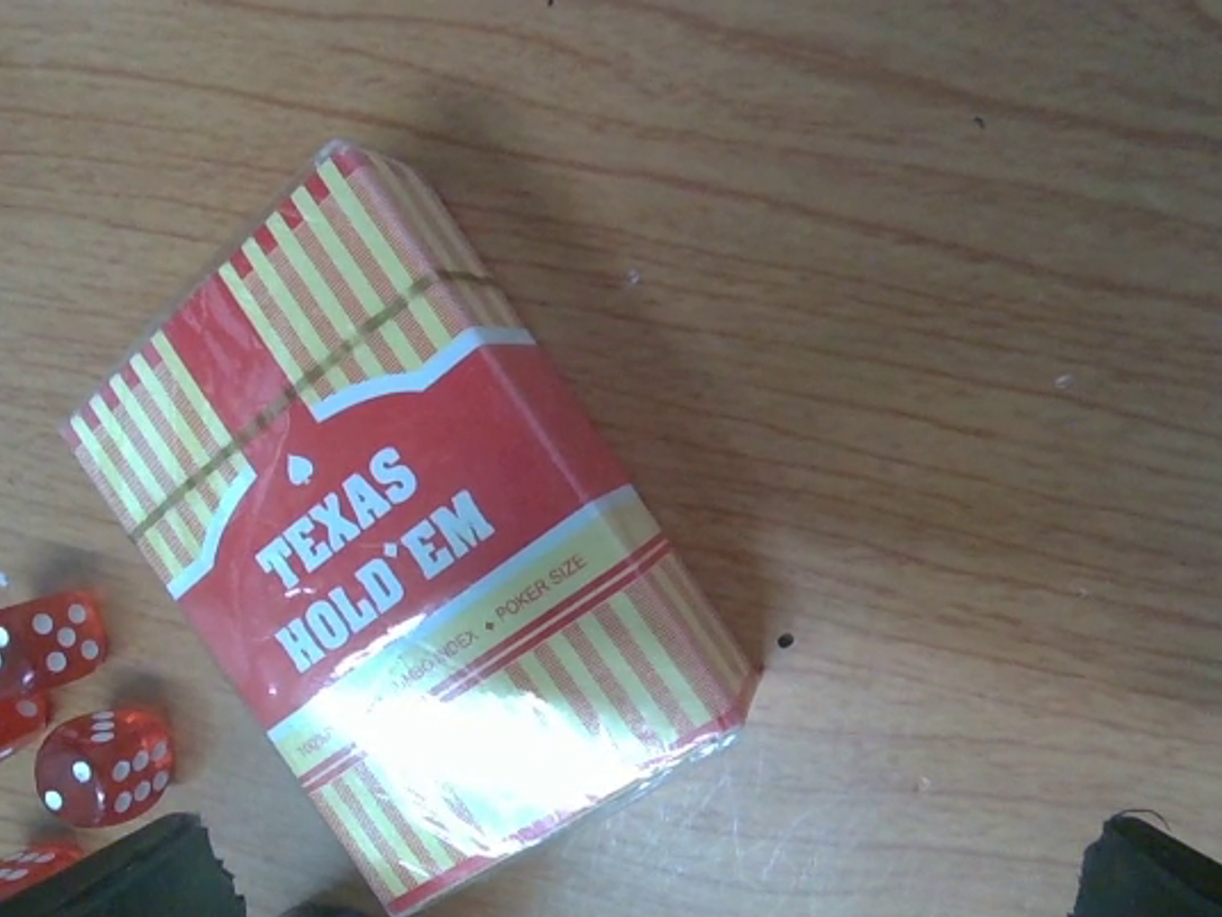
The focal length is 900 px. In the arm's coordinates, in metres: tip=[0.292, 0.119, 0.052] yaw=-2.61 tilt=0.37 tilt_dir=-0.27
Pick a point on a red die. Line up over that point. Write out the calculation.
Red die: at (42, 644)
Going straight down, the gripper lands at: (694, 777)
Offset right in the image ≈ -0.116 m
Offset up in the image ≈ 0.006 m
Image right, in the arm's axes = (cos(yaw), sin(yaw)) = (cos(-2.61), sin(-2.61)) = (-0.862, -0.507)
Image up, in the arm's axes = (-sin(yaw), cos(yaw)) = (0.507, -0.862)
Move = offset right × image right + offset up × image up = -0.116 × (-0.862, -0.507) + 0.006 × (0.507, -0.862) = (0.103, 0.054) m
New position = tip + move = (0.292, 0.119) + (0.103, 0.054) = (0.395, 0.173) m
Length of the move = √(0.103² + 0.054²) = 0.116 m
Already lined up (within 0.02 m)? 0.116 ≥ 0.02, so no
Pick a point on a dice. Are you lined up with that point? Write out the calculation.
Dice: at (103, 765)
Going straight down, the gripper lands at: (694, 777)
Offset right in the image ≈ -0.105 m
Offset up in the image ≈ -0.015 m
Image right, in the arm's axes = (cos(yaw), sin(yaw)) = (cos(-2.61), sin(-2.61)) = (-0.862, -0.507)
Image up, in the arm's axes = (-sin(yaw), cos(yaw)) = (0.507, -0.862)
Move = offset right × image right + offset up × image up = -0.105 × (-0.862, -0.507) + (-0.015) × (0.507, -0.862) = (0.083, 0.066) m
New position = tip + move = (0.292, 0.119) + (0.083, 0.066) = (0.375, 0.185) m
Length of the move = √(0.083² + 0.066²) = 0.106 m
Lined up (within 0.02 m)? 0.106 ≥ 0.02, so no
